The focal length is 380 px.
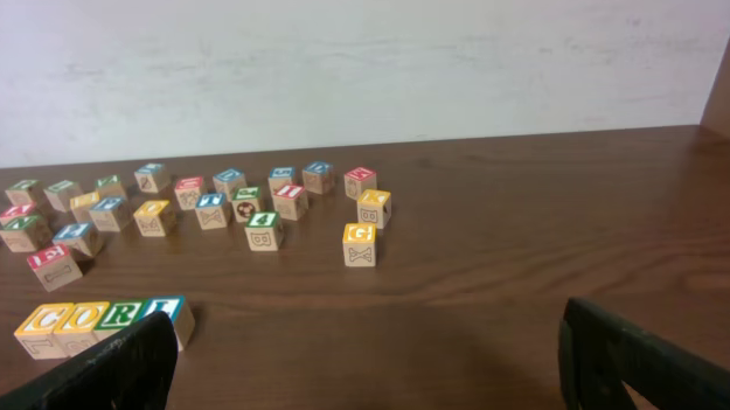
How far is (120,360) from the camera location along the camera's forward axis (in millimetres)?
73

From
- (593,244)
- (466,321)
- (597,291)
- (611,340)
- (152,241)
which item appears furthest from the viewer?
(152,241)

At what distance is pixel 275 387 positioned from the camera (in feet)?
0.864

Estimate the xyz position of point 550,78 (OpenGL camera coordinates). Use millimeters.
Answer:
(283, 192, -577)

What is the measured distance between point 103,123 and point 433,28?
20.82 inches

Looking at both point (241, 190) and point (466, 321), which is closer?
point (466, 321)

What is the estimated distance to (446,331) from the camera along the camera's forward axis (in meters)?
0.297

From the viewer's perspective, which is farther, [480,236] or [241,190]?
[241,190]

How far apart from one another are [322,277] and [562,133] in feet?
1.581

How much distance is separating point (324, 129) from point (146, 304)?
386mm

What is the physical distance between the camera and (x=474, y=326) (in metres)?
0.299

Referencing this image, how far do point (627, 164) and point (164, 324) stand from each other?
1.946ft

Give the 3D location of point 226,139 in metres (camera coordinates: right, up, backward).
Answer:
(-0.226, 0.106, -0.610)

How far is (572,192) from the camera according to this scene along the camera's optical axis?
1.512 feet

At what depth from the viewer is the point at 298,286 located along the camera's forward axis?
348 mm

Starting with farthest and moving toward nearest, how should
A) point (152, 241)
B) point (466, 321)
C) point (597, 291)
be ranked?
point (152, 241) > point (597, 291) > point (466, 321)

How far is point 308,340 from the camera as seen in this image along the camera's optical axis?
296 millimetres

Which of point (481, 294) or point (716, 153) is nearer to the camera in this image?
point (481, 294)

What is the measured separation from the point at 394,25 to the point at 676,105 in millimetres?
472

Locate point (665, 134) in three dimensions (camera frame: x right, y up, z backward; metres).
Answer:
(0.467, 0.109, -0.590)

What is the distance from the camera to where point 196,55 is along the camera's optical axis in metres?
0.541

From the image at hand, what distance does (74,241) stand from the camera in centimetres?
38.2

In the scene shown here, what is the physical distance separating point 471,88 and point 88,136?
2.013 ft
